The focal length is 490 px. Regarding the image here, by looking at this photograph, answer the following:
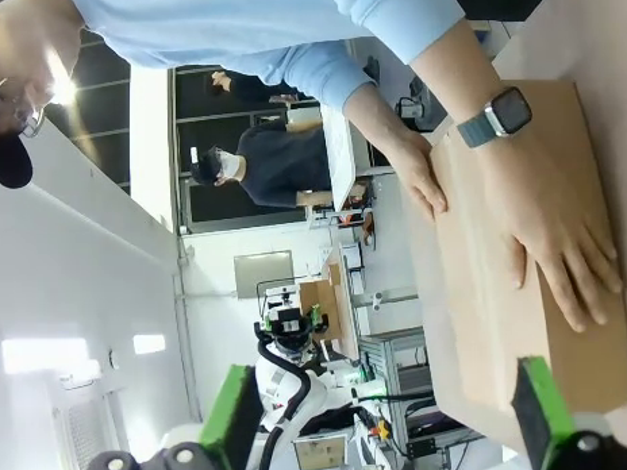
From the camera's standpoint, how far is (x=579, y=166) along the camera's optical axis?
437mm

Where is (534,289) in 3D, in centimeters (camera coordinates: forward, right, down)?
(43.1, 20.7, 5.2)

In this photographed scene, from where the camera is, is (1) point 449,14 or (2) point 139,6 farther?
(2) point 139,6

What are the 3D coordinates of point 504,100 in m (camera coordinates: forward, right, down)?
(0.388, 0.162, -0.115)

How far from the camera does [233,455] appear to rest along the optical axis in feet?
0.37

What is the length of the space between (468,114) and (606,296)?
0.22m

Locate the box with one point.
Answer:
(485, 307)

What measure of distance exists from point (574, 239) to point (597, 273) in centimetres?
4.4

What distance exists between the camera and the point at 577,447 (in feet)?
0.29

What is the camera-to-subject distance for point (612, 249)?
1.368 feet

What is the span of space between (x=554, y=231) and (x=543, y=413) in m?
0.34

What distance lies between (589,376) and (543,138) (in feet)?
0.78

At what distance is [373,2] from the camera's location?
385mm

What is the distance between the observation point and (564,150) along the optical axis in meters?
0.44

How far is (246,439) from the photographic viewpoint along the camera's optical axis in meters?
0.12

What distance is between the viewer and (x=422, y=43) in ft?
1.29
